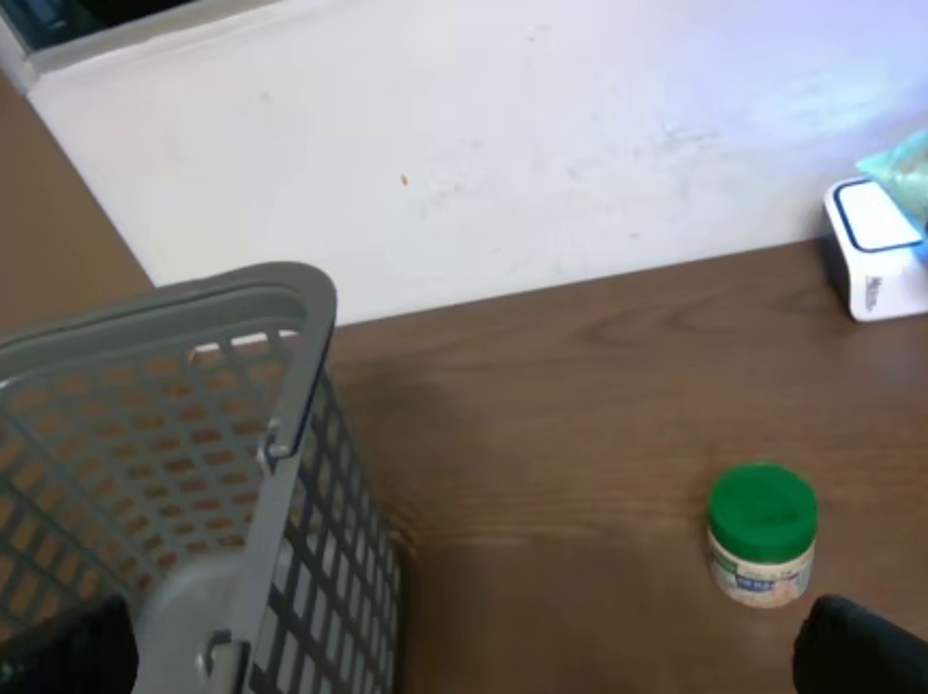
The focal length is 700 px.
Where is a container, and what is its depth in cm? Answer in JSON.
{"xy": [761, 523], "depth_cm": 43.6}
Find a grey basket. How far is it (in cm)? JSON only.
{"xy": [123, 459], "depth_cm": 52.7}
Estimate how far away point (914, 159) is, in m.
0.577
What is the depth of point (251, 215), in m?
0.773
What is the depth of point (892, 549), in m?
0.484
